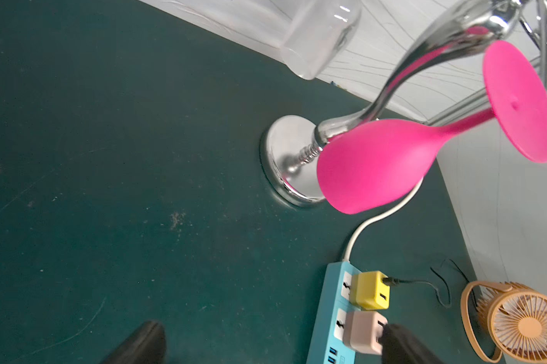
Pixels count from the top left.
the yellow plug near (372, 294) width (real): 0.051 m
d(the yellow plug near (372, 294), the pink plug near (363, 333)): 0.046 m
